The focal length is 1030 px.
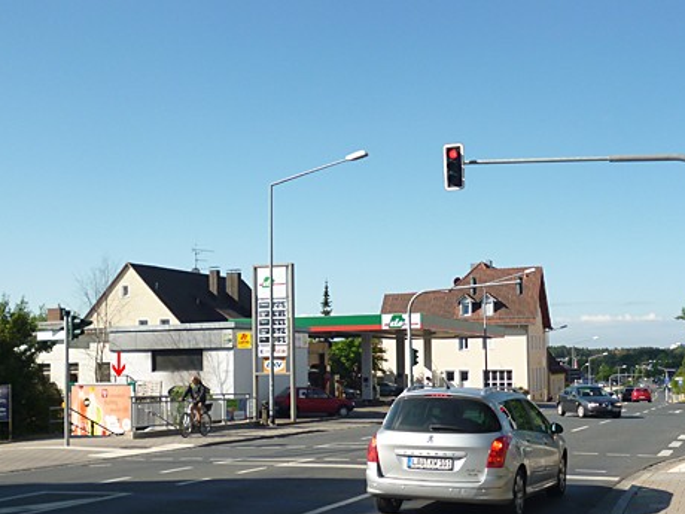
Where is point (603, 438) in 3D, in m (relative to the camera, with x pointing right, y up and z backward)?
(7.13, -4.96, -28.32)

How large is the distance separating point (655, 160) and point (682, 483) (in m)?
6.35

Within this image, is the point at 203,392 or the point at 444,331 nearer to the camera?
the point at 203,392

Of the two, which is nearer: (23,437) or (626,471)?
(626,471)

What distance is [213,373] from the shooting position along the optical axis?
45881 mm

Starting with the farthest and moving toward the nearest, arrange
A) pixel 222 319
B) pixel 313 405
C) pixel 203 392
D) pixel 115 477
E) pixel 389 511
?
pixel 222 319 → pixel 313 405 → pixel 203 392 → pixel 115 477 → pixel 389 511

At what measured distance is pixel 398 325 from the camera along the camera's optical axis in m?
53.5

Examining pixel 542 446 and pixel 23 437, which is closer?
pixel 542 446

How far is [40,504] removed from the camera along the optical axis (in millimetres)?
14509

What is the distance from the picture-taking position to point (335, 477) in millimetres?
17680

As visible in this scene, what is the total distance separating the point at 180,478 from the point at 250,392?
2713cm

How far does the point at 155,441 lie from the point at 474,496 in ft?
59.0

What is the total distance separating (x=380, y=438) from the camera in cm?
1231

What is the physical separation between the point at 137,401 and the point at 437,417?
20.7 m

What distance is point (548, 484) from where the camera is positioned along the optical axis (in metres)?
13.8

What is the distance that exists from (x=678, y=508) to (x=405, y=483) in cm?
354

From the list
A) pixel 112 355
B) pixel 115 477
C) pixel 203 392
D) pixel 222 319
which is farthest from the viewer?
pixel 222 319

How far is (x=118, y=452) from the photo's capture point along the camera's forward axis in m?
24.9

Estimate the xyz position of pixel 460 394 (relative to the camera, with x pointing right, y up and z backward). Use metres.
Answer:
(1.42, -1.65, -12.44)

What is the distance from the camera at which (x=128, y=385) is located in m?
32.1

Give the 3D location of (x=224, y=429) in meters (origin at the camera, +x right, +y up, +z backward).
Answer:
(-3.84, -5.61, -33.53)

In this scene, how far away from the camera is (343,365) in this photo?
258 feet

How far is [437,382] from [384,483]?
5903 cm
